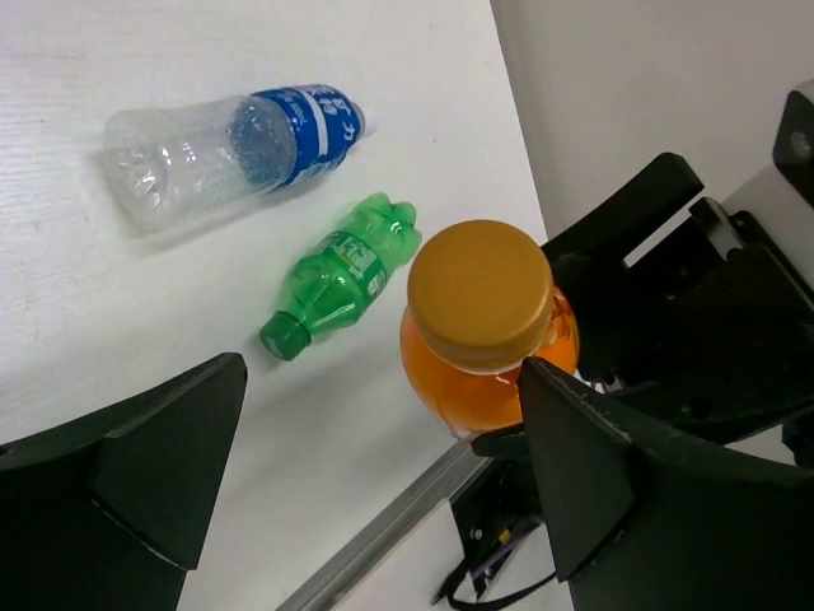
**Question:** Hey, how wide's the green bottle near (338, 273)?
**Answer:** about 5.8 cm

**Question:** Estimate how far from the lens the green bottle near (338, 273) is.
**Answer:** about 34.6 cm

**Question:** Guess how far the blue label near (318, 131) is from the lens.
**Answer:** about 33.0 cm

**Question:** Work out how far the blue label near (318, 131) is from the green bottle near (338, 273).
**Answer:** about 9.5 cm

